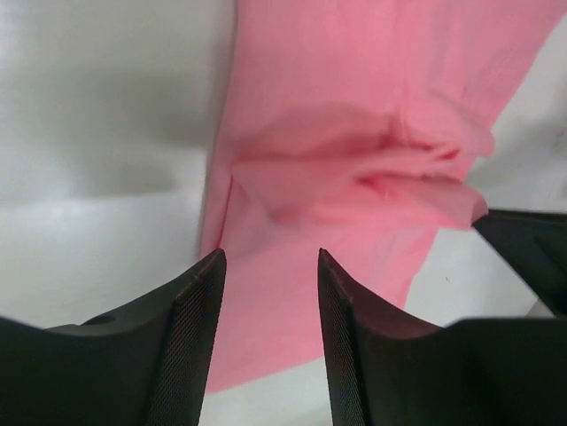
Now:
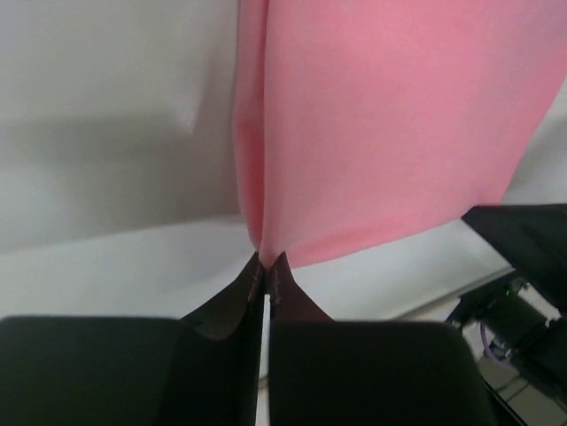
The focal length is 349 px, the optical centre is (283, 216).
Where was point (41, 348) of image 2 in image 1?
on the gripper
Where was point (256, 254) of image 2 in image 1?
on the gripper
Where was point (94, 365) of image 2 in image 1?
on the gripper
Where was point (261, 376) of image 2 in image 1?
on the gripper
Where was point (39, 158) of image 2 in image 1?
out of view
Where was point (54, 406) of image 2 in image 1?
on the gripper
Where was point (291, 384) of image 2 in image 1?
on the gripper
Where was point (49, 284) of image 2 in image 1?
out of view
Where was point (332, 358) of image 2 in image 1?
on the gripper
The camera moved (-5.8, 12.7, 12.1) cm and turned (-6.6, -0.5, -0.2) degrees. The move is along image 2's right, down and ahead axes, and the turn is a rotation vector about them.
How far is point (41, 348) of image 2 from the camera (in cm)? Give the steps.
Same point in image 1: it moves with the camera, so can't triangulate
Estimated depth: about 3.2 cm
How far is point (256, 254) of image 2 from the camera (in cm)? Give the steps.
Same point in image 1: it moves with the camera, so can't triangulate
Estimated depth: about 14.2 cm
